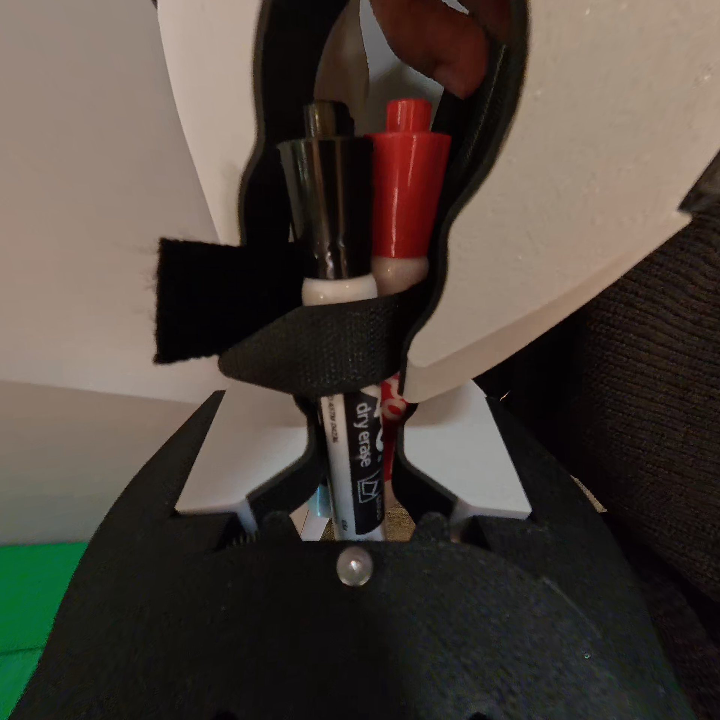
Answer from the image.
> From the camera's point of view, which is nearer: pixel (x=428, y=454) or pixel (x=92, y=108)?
pixel (x=428, y=454)
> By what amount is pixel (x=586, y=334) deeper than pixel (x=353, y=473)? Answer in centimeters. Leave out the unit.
10.1
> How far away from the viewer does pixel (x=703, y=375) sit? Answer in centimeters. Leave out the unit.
16.0
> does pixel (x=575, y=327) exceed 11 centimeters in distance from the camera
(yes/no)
Yes.
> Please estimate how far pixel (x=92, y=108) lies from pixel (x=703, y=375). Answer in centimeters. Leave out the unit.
29.4
